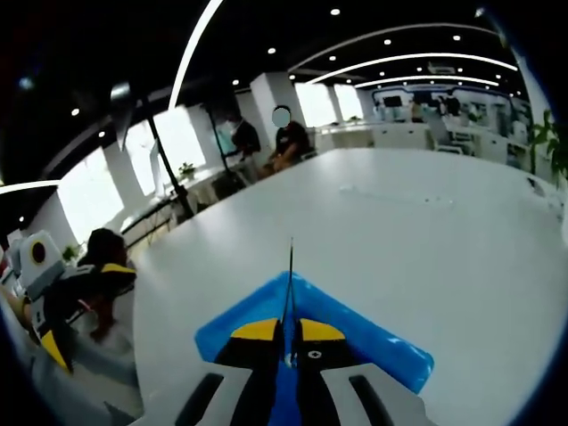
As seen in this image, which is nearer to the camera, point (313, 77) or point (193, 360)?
point (193, 360)

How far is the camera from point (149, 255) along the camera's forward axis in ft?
1.615

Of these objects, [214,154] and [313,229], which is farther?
[214,154]

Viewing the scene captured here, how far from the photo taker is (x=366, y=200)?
15.58 inches

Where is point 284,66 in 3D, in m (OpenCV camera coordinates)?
(0.005, -3.070, 3.055)

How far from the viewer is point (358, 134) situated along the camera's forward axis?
8.492 ft

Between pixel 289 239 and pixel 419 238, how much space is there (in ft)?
0.753

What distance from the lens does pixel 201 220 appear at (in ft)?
2.031

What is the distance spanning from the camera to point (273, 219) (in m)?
0.443

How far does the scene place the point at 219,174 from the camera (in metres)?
1.963

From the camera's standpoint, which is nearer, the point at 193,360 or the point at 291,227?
the point at 193,360

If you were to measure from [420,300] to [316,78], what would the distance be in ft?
17.918

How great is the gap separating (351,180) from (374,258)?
0.350 meters

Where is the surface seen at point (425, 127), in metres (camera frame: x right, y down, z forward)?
(1.711, -1.087, 1.650)

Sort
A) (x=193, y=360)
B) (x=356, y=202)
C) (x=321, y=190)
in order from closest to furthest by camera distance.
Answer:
1. (x=193, y=360)
2. (x=356, y=202)
3. (x=321, y=190)

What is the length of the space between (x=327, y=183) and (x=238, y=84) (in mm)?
4132

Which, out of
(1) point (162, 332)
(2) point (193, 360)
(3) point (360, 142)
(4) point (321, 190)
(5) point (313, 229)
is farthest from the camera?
(3) point (360, 142)

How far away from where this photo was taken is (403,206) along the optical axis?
1.076ft

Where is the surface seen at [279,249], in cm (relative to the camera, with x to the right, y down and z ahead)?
(-0.8, 6.3, 32.6)

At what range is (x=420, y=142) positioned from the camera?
1.730m

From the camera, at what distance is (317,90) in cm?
444.4

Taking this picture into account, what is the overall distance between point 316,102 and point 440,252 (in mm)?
5346

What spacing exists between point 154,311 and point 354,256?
0.357 meters
